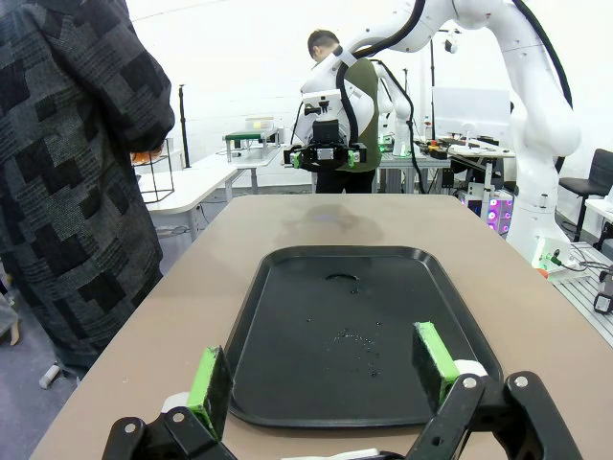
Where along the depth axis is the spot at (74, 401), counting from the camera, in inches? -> About 10 inches.
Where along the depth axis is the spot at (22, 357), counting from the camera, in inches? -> About 52 inches.
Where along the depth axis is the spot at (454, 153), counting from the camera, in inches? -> About 88 inches.
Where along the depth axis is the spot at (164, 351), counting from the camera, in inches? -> About 14 inches.
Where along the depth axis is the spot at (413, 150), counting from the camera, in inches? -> About 86 inches.
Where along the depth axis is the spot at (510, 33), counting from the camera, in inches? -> About 21 inches.
